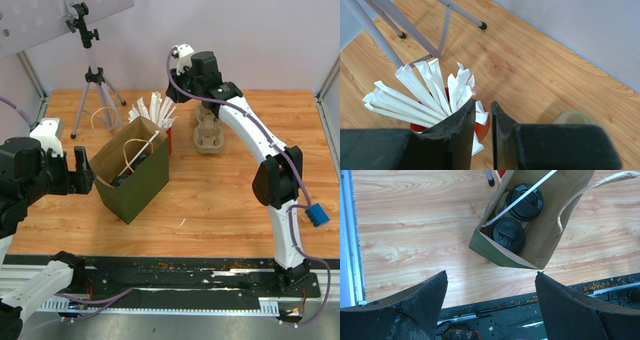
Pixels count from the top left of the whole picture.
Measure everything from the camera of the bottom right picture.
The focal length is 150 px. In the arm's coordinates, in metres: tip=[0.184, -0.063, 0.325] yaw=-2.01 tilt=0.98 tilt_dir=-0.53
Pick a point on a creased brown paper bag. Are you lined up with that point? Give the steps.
Creased brown paper bag: at (549, 230)
Where the gripper would land, going straight down: (476, 270)
Gap right in the picture ~ 0.119 m
Gap up in the picture ~ 0.076 m
Picture right, in the arm's axes = (cos(yaw), sin(yaw)) = (cos(-2.01), sin(-2.01)) = (-0.425, -0.905)
Picture up, in the arm's axes = (-sin(yaw), cos(yaw)) = (0.905, -0.425)
Move = gap right * picture right + gap up * picture up = 0.119 * (-0.425, -0.905) + 0.076 * (0.905, -0.425) = (0.018, -0.140) m
Target = tip + move = (0.184, -0.063) + (0.018, -0.140) = (0.202, -0.203) m
Distance to move = sqrt(0.018**2 + (-0.140)**2) = 0.141 m
Lined up (within 0.02 m)? 0.141 >= 0.02, so no
